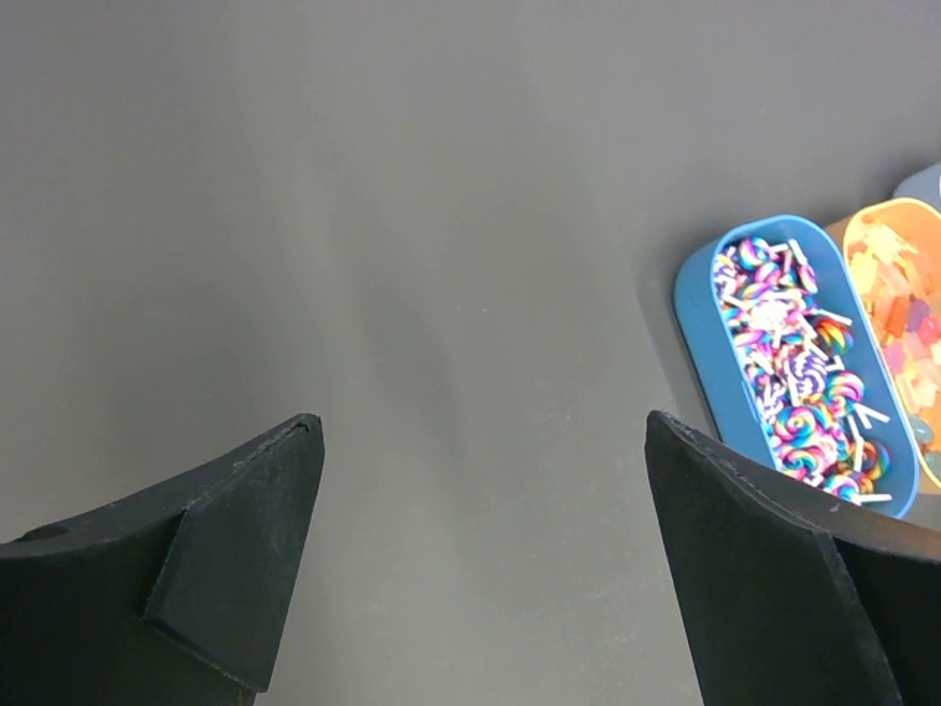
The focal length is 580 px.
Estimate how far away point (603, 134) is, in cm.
36.4
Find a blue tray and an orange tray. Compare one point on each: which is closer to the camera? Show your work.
Blue tray: pixel (694, 316), depth: about 33.5 cm
Orange tray: pixel (868, 218), depth: about 37.6 cm
Compare the depths: 33.5 < 37.6
Closer: blue tray
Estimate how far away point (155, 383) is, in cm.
27.1
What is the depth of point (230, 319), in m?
0.285
